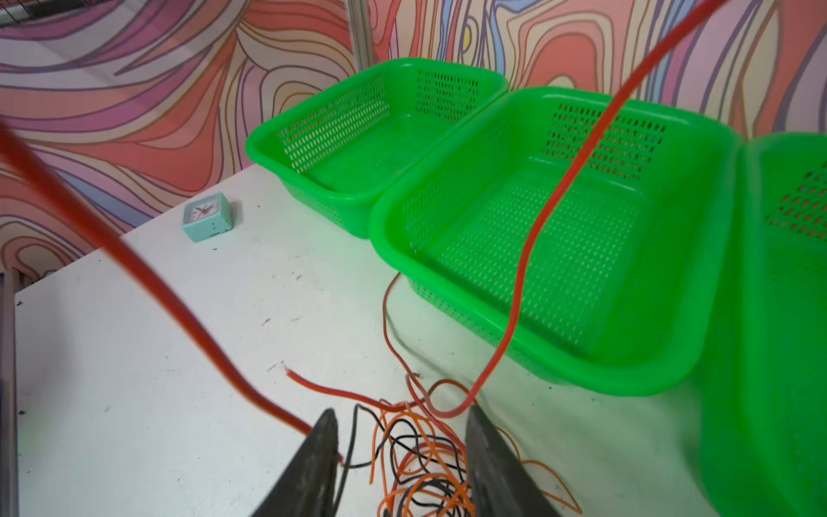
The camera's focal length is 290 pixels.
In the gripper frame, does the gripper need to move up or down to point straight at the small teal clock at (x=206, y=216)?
down
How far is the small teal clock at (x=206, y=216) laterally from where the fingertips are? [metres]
left by 0.274 metres
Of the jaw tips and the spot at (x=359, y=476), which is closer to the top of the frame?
the jaw tips
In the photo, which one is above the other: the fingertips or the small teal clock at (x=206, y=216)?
the small teal clock at (x=206, y=216)
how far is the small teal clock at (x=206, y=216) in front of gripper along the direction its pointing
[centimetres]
34.7 centimetres
